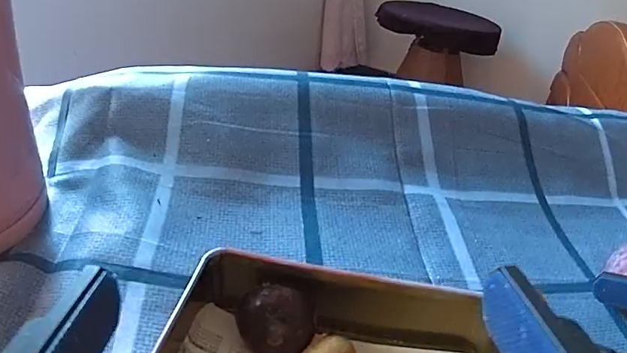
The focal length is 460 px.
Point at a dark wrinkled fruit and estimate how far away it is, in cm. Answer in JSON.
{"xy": [272, 314], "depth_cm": 21.1}
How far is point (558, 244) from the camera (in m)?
0.322
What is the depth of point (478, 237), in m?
0.316
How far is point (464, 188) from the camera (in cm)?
36.5
